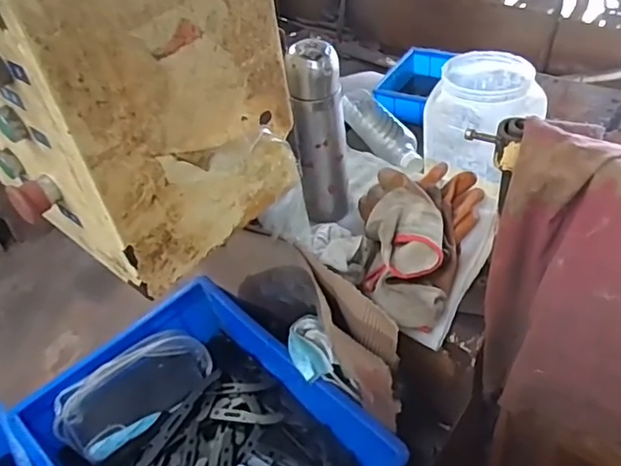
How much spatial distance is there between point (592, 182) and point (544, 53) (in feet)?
7.21

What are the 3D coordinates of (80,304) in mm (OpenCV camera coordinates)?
(-712, 209, 1841)

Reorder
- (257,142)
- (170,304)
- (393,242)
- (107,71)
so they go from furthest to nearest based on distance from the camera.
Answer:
(170,304) → (393,242) → (257,142) → (107,71)

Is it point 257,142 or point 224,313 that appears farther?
point 224,313

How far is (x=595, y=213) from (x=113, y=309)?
1.59 metres

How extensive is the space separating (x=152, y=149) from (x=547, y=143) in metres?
0.34

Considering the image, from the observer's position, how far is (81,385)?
79.2cm

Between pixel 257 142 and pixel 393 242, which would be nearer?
pixel 257 142

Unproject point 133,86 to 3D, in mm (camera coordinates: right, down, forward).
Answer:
(-129, -108, 404)

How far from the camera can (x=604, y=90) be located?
965mm

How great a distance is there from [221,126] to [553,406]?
0.38 metres

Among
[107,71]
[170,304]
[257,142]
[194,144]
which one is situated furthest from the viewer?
[170,304]

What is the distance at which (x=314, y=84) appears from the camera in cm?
60.9

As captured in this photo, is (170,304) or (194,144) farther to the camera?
(170,304)

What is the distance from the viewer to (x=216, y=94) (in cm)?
45.9

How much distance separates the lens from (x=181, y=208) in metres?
0.49

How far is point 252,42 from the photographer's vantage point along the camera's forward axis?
46.4cm

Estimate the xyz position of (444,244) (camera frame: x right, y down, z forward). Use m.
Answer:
(0.151, 0.011, 0.618)

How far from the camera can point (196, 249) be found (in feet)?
1.72

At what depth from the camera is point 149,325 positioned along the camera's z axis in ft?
2.77

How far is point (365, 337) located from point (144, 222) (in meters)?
0.25

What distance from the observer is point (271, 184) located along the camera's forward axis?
0.57 meters

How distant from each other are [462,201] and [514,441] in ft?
0.86
